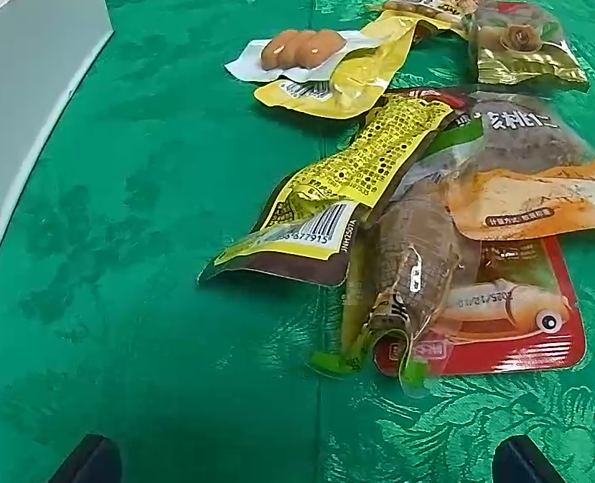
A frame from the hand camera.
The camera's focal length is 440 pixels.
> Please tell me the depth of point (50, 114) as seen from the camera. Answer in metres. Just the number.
0.258
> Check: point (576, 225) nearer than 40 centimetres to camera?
yes
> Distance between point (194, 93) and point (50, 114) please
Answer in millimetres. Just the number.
100
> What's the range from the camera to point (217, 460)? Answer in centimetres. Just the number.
13.1
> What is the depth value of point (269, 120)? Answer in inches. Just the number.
9.5
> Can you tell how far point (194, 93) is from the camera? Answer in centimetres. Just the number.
26.5
